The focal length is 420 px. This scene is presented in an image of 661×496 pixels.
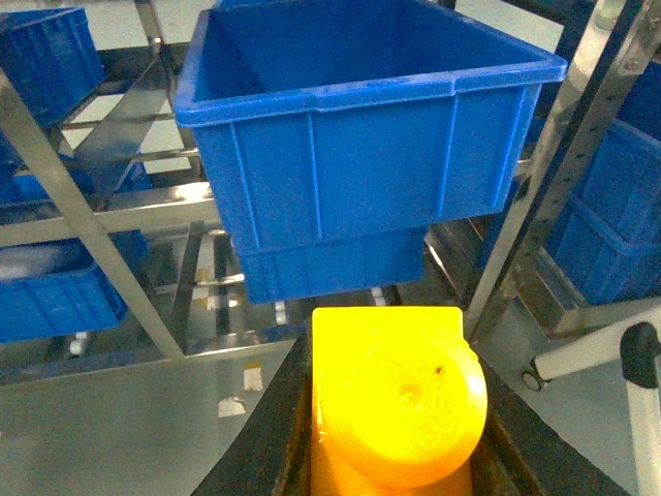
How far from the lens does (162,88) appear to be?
102.1 cm

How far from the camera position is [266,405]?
0.222 ft

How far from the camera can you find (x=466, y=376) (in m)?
0.067

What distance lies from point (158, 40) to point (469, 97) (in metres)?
0.971

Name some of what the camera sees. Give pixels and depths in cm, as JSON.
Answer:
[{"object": "large blue bin", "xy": [356, 145], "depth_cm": 38.7}, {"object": "metal rack", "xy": [88, 243], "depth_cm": 59.1}, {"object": "yellow block", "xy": [398, 397], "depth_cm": 6.8}]

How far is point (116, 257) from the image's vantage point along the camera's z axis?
2.043ft

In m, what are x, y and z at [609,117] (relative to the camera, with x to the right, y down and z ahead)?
(0.402, -0.210, 0.627)

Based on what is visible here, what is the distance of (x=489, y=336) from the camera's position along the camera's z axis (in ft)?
3.732

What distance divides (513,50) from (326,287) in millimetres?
640

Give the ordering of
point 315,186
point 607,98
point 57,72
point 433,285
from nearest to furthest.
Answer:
1. point 315,186
2. point 607,98
3. point 57,72
4. point 433,285

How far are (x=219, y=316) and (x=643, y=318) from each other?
1024 millimetres

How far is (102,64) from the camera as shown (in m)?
1.067

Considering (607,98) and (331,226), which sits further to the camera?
(607,98)

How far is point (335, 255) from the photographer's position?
2.958 ft

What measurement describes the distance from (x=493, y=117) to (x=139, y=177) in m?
1.097

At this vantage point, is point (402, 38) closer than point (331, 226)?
No

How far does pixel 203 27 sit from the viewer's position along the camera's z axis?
57.1 centimetres

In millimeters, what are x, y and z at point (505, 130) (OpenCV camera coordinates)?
(160, -124, 411)
